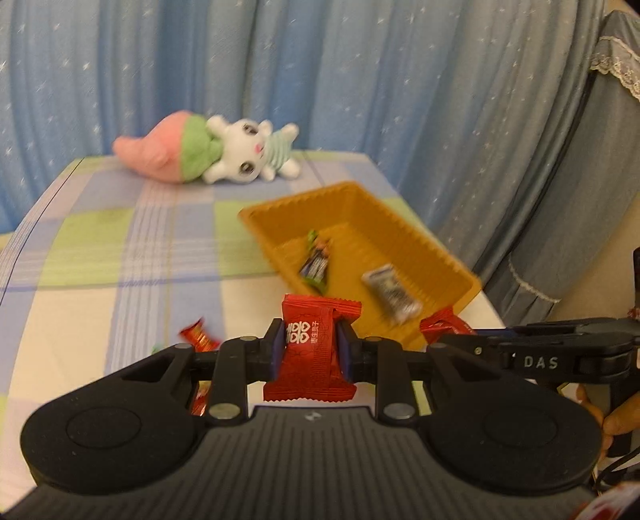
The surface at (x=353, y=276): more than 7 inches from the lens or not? yes
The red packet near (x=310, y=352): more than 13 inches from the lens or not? no
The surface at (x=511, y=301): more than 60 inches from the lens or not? no
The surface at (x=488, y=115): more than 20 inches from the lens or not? yes
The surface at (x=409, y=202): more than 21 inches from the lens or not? yes
